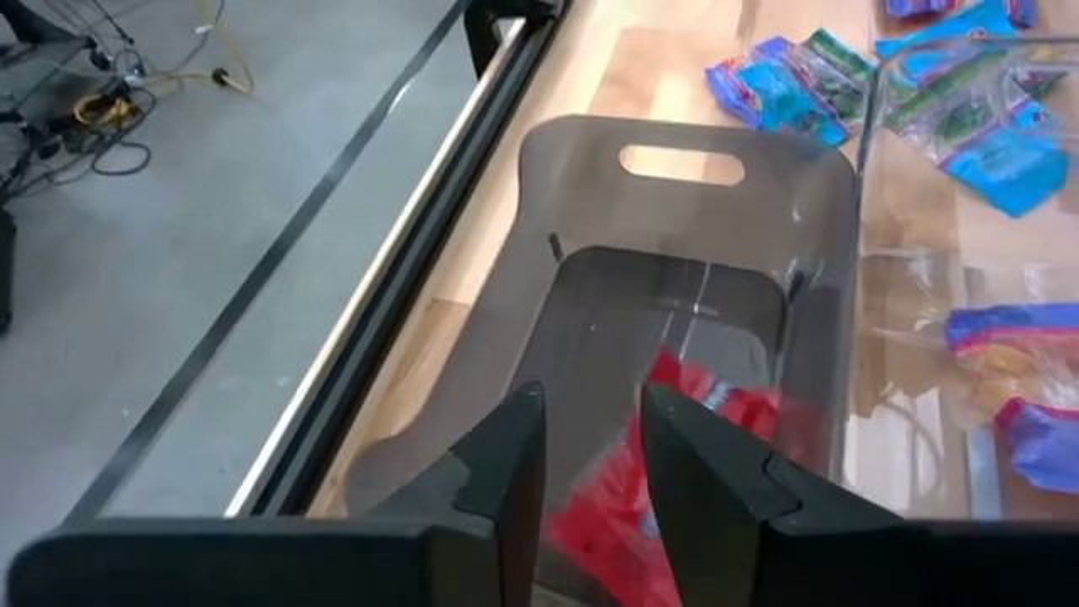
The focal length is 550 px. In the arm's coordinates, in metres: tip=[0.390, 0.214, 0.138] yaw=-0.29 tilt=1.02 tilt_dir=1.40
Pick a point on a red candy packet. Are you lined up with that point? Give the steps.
Red candy packet: pixel (604, 531)
Where the gripper would land, going straight down: (636, 554)
Error right in the image ≈ -0.011 m
Error up in the image ≈ 0.008 m
Image right, in the arm's axes = (cos(yaw), sin(yaw)) = (cos(-0.29), sin(-0.29)) = (0.958, -0.286)
Image up, in the arm's axes = (-sin(yaw), cos(yaw)) = (0.286, 0.958)
Move = error right · image right + error up · image up = -0.011 · (0.958, -0.286) + 0.008 · (0.286, 0.958) = (-0.008, 0.011) m
Goal = tip + move = (0.390, 0.214) + (-0.008, 0.011) = (0.382, 0.225) m
Length of the move = √((-0.008)² + 0.011²) = 0.014 m
Lined up (within 0.02 m)? 0.014 < 0.02, so yes
